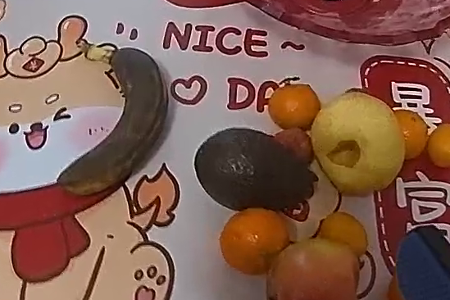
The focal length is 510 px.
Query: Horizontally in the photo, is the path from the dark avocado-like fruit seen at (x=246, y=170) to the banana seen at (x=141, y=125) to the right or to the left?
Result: left
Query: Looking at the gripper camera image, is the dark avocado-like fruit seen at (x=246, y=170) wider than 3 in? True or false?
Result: false
